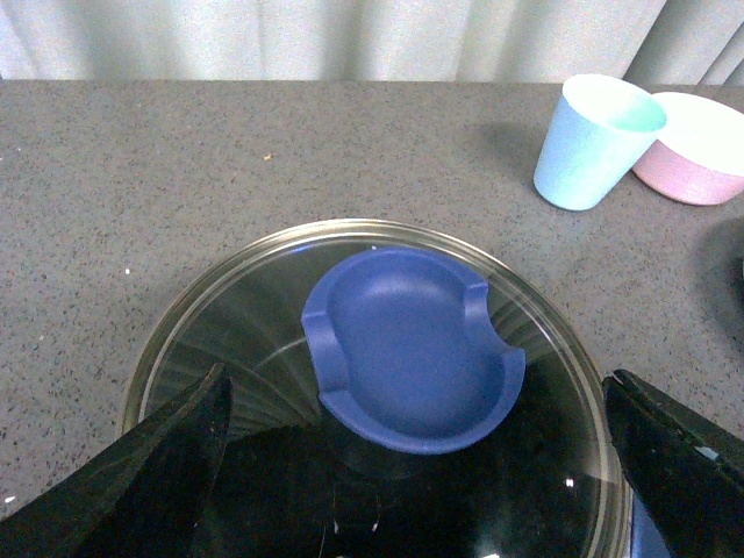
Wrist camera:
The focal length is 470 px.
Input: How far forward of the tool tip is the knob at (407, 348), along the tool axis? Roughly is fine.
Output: 2 centimeters ahead.
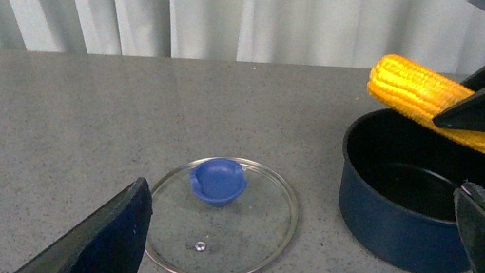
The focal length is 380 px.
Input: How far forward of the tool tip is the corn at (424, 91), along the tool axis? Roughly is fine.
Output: 21 centimeters ahead.
